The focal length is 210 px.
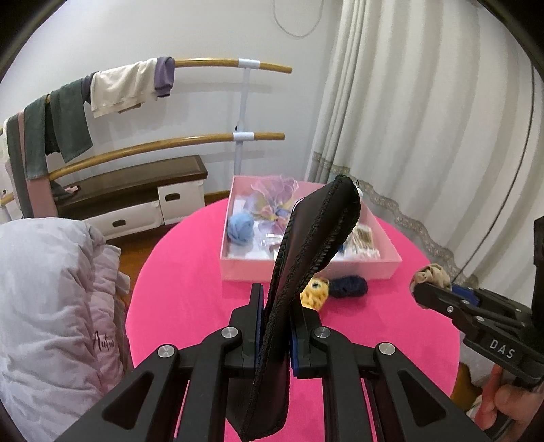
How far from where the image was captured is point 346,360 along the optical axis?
0.186ft

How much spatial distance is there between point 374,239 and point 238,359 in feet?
1.42

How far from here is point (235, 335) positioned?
7.1cm

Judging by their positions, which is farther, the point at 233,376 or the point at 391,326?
the point at 391,326

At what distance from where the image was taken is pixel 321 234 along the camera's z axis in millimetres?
77

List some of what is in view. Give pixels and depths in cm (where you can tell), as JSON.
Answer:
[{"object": "dark navy scrunchie", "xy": [350, 285], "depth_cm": 31.7}, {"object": "grey quilt", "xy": [44, 299]}, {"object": "black soft pouch", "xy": [306, 258], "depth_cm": 7.8}, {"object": "pink round table", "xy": [190, 292]}]

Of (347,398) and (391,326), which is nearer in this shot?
(347,398)

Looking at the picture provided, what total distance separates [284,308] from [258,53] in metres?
1.53

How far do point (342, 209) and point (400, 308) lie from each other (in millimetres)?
346

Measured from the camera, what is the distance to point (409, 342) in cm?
25.6

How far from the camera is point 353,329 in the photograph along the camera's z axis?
11.02 inches

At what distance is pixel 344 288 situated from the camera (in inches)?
12.37

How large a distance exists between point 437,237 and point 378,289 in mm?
1021

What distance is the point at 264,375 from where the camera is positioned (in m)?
0.07

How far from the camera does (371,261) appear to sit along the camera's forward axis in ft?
1.06

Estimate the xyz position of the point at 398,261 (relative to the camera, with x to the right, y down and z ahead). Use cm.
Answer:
(24.2, 5.9, 33.6)

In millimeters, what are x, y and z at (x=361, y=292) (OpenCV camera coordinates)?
(153, 104, 314)

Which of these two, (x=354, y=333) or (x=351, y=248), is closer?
(x=354, y=333)
